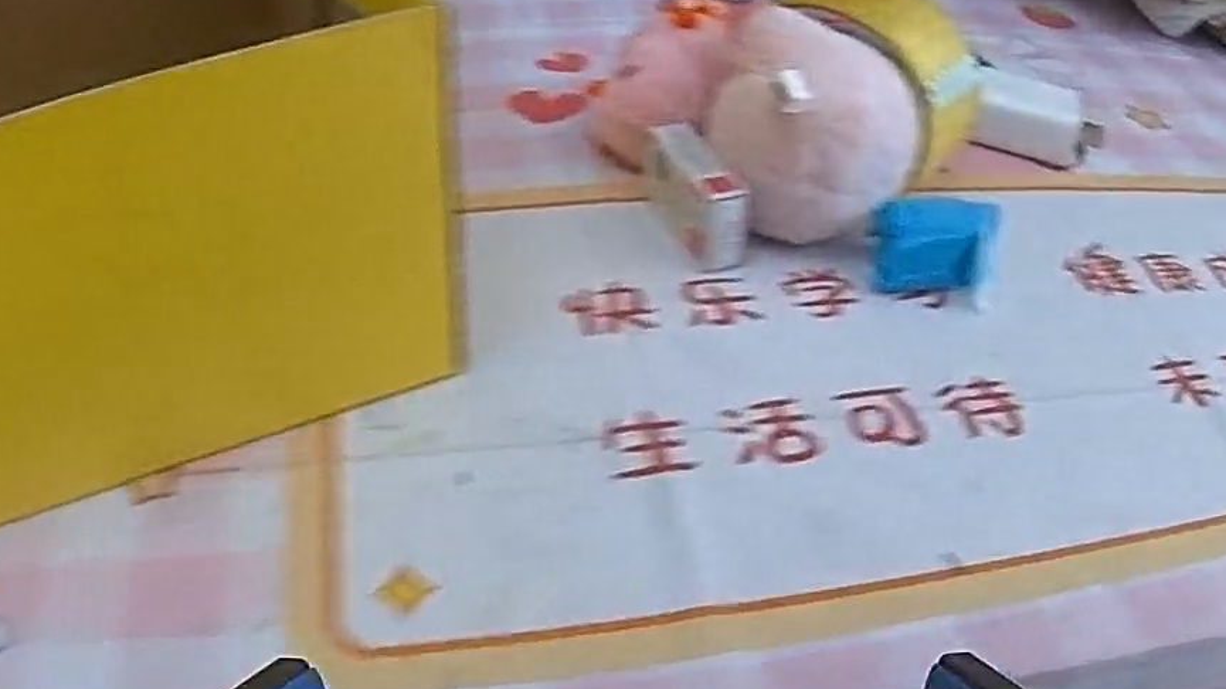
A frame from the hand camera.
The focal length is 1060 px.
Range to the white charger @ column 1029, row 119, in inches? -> Approximately 17.4 inches.
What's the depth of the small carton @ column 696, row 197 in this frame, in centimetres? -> Depth: 35.6 centimetres.
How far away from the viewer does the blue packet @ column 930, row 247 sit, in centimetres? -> 35.5 centimetres or so.
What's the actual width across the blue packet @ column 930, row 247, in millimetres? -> Best guess: 44 millimetres.
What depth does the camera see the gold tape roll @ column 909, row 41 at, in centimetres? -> Looks like 35.5 centimetres.
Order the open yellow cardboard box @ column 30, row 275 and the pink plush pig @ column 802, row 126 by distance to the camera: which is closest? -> The open yellow cardboard box is nearer the lens.
